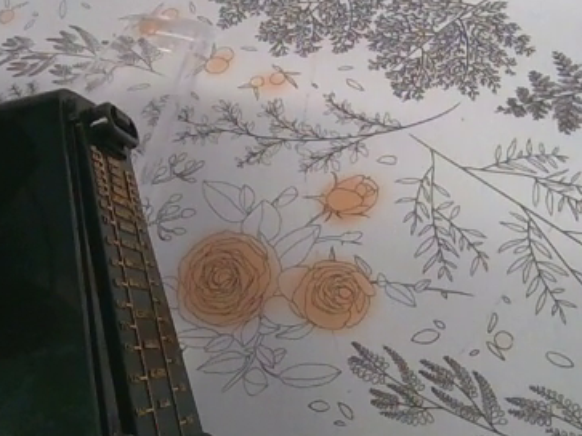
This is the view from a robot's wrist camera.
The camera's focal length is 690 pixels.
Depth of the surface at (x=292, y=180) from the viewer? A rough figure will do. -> around 28 centimetres
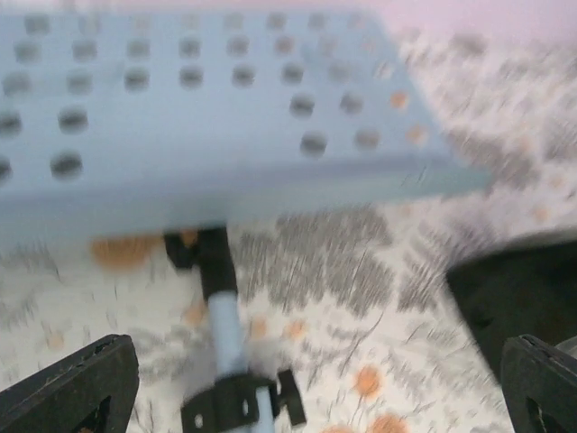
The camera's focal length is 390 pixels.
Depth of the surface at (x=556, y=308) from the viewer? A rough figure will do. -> around 26 centimetres
